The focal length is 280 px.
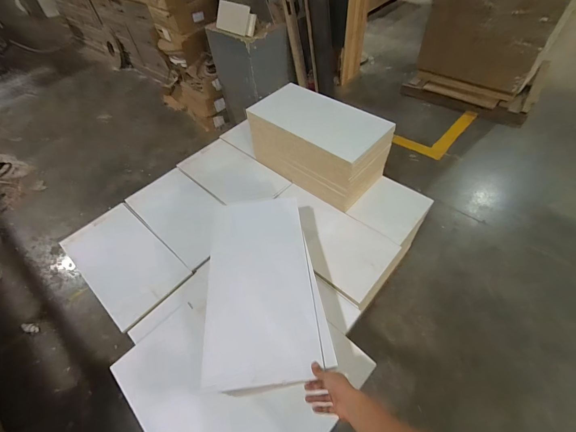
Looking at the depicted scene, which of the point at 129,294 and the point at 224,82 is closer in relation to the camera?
the point at 129,294

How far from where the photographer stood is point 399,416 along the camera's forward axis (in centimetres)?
120.8

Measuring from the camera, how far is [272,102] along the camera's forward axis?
122.9 cm

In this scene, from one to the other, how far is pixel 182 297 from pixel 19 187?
6.706ft

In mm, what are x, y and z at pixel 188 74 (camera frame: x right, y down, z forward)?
(-854, -1209, 2382)

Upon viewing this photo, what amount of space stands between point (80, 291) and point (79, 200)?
0.786 m

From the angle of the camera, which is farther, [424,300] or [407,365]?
[424,300]

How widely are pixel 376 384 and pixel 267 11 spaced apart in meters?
2.165

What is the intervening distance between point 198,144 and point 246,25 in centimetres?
107.4

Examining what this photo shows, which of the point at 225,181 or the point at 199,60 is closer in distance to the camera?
the point at 225,181

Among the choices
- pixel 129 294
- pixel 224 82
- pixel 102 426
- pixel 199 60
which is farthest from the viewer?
pixel 199 60

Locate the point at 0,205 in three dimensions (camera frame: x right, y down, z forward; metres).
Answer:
(-2.109, -0.079, 2.047)

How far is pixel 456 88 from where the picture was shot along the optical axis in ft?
7.603

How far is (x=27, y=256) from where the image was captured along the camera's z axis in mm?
1792

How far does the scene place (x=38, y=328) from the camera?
152.6 centimetres

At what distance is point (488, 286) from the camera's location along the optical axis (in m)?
1.454

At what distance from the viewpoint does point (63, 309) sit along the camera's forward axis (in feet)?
5.088

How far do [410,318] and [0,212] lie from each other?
2.819m

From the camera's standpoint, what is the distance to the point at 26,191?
2092 mm

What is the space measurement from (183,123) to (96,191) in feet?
2.914

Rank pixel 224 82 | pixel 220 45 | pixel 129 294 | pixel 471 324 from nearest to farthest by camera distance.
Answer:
pixel 129 294 < pixel 471 324 < pixel 220 45 < pixel 224 82

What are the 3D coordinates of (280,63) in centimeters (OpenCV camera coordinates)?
(-5.0, -107.5, 196.8)

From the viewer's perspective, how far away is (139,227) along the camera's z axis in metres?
1.195
